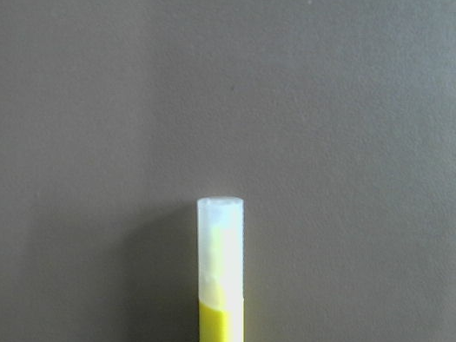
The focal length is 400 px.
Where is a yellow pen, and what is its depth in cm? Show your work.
Position in the image: (219, 213)
Edge pixels: (199, 292), (242, 292)
Apparent size = 242 - 199 = 43 px
Physical size ≈ 1.5 cm
Distance from the camera = focal length * physical size / apparent size = 400 * 1.5 / 43 = 14.0 cm
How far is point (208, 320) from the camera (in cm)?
13.7
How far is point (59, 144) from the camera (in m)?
0.14
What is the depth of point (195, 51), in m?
0.14
